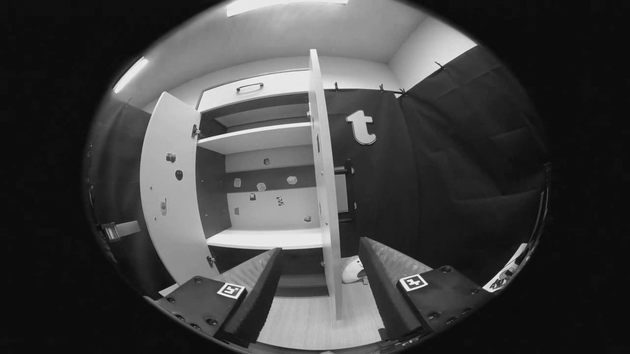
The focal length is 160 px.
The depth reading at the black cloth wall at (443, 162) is seventy-four centimetres.
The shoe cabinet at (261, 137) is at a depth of fifty-eight centimetres.
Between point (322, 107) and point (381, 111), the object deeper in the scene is point (381, 111).
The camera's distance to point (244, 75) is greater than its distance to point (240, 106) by seventy-five centimetres.
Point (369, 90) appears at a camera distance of one hundred three centimetres.
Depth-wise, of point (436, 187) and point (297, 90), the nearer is point (297, 90).
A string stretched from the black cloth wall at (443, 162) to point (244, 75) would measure two hundred twelve centimetres.
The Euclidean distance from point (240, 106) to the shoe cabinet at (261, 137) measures nineteen centimetres.
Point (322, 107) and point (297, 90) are thirty-six centimetres apart.
